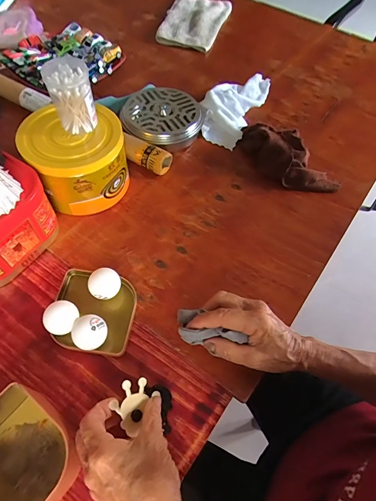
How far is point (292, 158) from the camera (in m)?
0.496
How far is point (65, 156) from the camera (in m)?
0.416
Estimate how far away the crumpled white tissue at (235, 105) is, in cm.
60.2
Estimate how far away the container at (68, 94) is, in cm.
40.8
